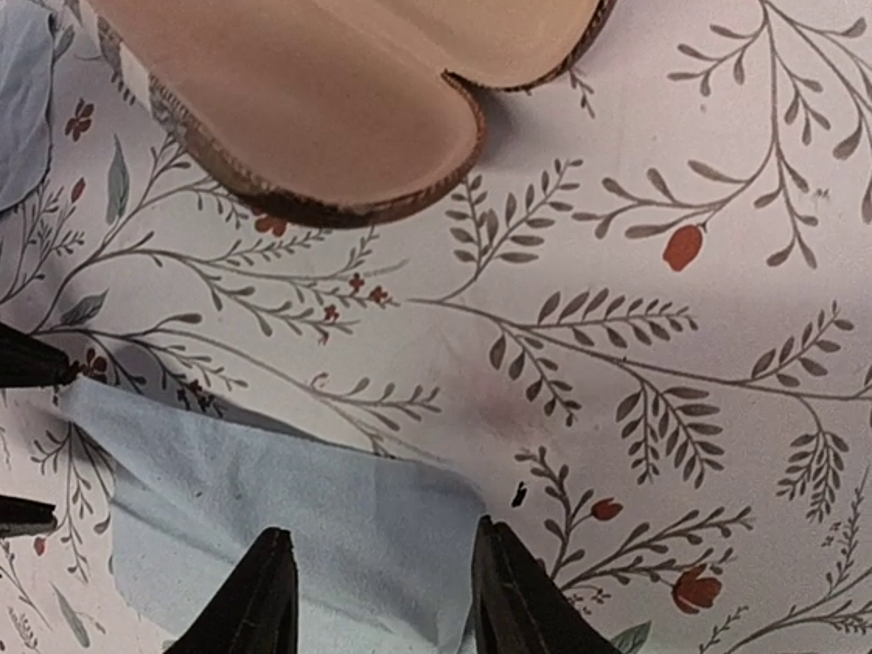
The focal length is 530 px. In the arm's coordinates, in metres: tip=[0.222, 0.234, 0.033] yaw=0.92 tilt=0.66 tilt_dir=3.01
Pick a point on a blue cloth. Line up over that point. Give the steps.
Blue cloth: at (383, 528)
Where the gripper would land: (424, 508)
Error right in the image ≈ -0.011 m
Error up in the image ≈ -0.007 m
Image right, in the arm's axes = (cos(yaw), sin(yaw)) = (cos(0.92), sin(0.92)) = (0.606, 0.796)
Image up, in the arm's axes = (-sin(yaw), cos(yaw)) = (-0.796, 0.606)
Move = error right · image right + error up · image up = -0.011 · (0.606, 0.796) + (-0.007) · (-0.796, 0.606) = (-0.001, -0.013) m
Goal = tip + move = (0.222, 0.234) + (-0.001, -0.013) = (0.221, 0.221) m
Length of the move = √((-0.001)² + (-0.013)²) = 0.013 m
Lined up before moving (within 0.02 m)? 0.013 < 0.02, so yes
